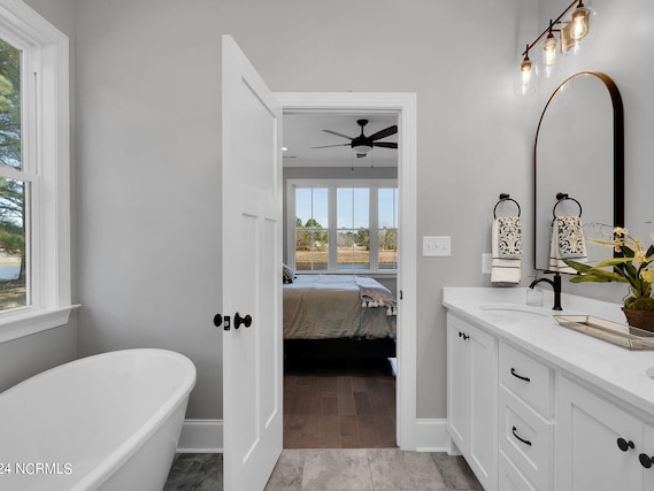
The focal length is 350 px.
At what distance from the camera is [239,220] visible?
4.55ft

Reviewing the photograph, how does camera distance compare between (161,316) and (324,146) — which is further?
(324,146)

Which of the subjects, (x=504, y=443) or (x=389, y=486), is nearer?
(x=504, y=443)

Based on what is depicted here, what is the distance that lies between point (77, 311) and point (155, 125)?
1192 millimetres

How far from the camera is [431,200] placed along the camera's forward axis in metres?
2.09

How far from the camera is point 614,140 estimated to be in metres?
1.49

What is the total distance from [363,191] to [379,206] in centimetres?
38

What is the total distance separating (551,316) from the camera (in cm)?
164

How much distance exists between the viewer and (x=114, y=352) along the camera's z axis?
190 cm

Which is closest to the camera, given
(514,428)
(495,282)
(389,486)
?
(514,428)

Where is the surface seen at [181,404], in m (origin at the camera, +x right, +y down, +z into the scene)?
(-0.61, 0.67, 1.49)

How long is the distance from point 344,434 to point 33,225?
2161 millimetres

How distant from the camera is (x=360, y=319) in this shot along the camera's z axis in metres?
3.32

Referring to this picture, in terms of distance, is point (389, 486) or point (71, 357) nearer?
point (389, 486)

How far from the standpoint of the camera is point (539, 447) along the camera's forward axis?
1.14m

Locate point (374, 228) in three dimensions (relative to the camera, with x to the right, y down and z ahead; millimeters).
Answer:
(826, -300, 6033)

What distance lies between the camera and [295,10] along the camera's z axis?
2.07m

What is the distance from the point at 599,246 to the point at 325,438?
184cm

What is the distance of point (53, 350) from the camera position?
76.8 inches

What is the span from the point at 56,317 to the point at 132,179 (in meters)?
0.86

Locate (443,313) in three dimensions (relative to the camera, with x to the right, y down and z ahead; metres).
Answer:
(0.71, 0.41, 2.10)

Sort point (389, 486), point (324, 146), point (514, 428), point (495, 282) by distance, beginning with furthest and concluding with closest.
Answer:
1. point (324, 146)
2. point (495, 282)
3. point (389, 486)
4. point (514, 428)

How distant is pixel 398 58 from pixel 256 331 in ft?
5.72
